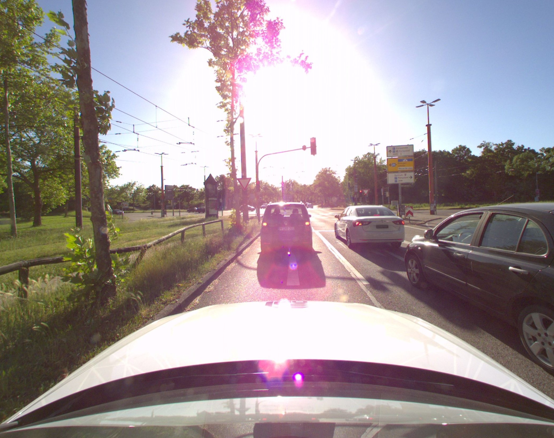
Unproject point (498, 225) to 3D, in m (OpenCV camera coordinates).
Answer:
(2.75, 0.08, 3.15)

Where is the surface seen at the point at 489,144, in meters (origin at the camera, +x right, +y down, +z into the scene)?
(50.85, -17.48, 59.48)

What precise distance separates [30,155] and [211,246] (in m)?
28.1

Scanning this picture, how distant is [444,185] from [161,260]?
231 feet

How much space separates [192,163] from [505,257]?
72.5 feet

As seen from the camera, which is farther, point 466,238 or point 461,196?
point 461,196

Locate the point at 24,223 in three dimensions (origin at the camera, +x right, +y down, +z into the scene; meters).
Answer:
(-32.92, 0.49, 34.49)

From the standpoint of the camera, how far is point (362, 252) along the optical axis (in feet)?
26.2

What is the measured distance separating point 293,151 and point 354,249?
34.9 ft

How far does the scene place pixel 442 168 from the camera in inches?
2311

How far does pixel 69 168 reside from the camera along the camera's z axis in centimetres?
2855

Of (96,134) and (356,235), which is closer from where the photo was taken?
(96,134)

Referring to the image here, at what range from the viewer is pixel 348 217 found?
921 cm

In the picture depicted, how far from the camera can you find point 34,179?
2714 cm

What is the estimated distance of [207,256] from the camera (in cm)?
708

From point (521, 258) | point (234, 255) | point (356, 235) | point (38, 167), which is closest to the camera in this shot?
point (521, 258)

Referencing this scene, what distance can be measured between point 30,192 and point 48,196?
6.90 feet

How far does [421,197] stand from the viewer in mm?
64023

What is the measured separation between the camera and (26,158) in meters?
23.4

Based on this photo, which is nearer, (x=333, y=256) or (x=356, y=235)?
(x=333, y=256)

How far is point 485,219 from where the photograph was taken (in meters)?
3.25

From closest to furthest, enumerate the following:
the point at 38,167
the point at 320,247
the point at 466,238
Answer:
1. the point at 466,238
2. the point at 320,247
3. the point at 38,167

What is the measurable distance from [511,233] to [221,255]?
600 cm
